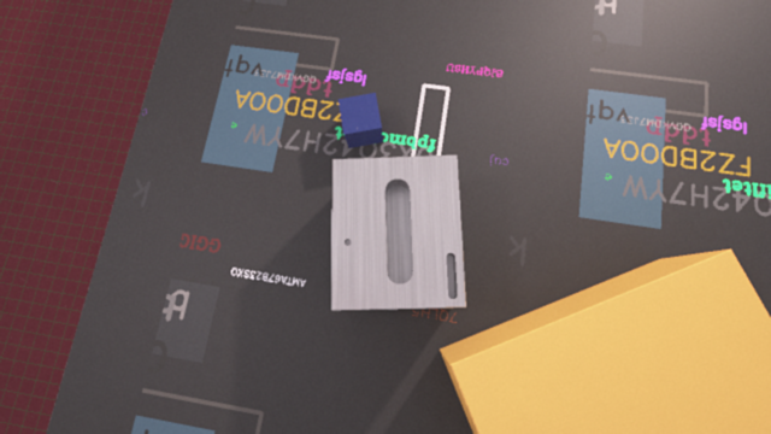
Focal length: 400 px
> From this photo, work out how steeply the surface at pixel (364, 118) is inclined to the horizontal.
Roughly 0 deg
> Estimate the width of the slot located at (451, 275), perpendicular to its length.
Roughly 6 mm
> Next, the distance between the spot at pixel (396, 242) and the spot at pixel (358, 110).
Roughly 114 mm
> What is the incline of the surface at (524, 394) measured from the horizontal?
Roughly 0 deg
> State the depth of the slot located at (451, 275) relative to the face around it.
Roughly 12 mm
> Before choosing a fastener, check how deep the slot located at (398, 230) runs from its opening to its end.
Roughly 16 mm
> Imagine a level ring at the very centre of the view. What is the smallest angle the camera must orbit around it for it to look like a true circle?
Roughly 11 deg
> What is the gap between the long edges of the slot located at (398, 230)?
Roughly 17 mm
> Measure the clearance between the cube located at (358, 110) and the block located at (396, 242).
Roughly 32 mm
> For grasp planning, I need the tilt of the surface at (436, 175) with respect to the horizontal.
Roughly 0 deg
